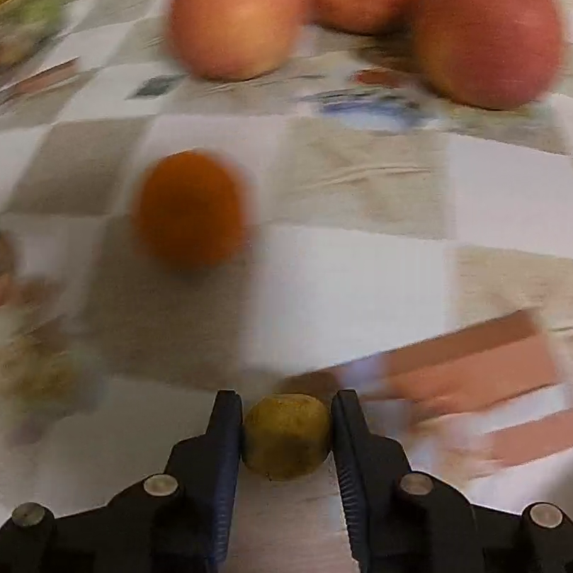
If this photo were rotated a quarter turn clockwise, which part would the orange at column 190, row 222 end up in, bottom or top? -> top
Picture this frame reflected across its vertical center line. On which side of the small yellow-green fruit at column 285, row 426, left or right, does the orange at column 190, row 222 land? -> right
